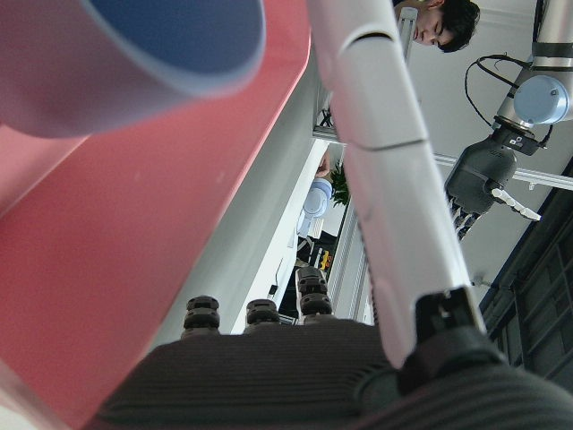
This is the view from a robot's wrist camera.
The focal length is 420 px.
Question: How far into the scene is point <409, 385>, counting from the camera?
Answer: approx. 7.3 cm

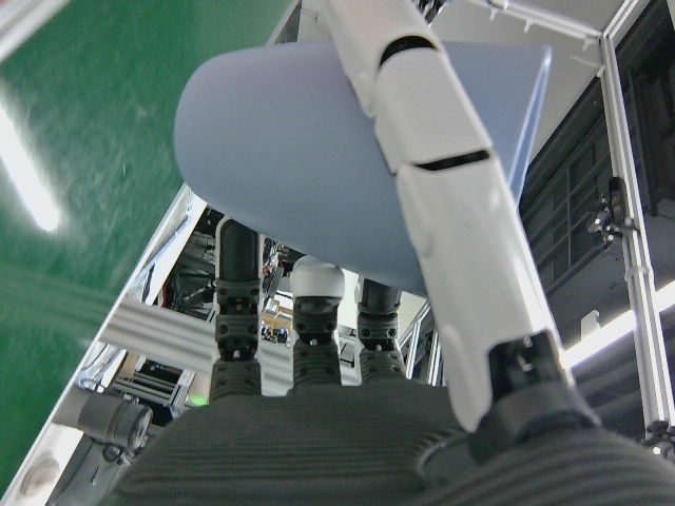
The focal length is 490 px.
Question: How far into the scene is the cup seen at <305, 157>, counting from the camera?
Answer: approx. 13.0 cm

